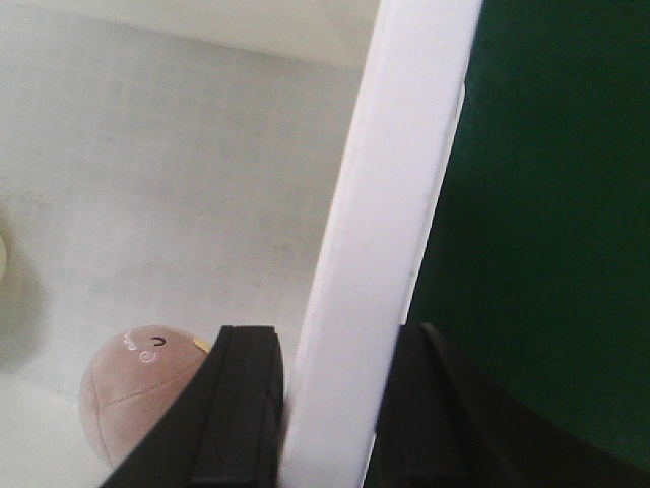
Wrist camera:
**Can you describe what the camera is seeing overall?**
Two black gripper fingers reach in from the bottom, on either side of the white rim of a pale bin or box. Inside it, at the lower left, is a round pinkish plush-looking object with a small stitched curl and a bit of yellow. The area to the right of the rim is dark green.

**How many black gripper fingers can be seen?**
Two black gripper fingers can be seen.

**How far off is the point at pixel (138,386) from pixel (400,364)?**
My estimate is 23.6 centimeters.

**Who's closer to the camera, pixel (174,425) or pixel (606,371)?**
Pixel (174,425) is in front.

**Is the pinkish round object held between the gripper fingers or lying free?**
It is lying free, not held between the fingers.

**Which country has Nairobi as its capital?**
Kenya

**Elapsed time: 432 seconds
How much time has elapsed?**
432 seconds

